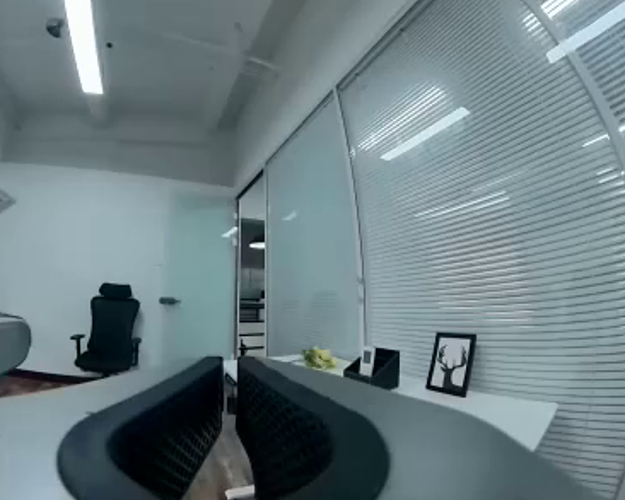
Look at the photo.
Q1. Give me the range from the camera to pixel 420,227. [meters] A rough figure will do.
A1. 1.1

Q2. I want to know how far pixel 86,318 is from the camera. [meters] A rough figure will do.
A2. 2.0

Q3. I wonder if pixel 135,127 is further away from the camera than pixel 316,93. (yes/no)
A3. yes

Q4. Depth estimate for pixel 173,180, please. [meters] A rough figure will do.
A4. 2.8

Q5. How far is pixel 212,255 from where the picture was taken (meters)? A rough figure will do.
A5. 2.9

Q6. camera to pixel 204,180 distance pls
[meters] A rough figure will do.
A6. 3.0

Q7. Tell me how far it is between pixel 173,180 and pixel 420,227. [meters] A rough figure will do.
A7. 2.8

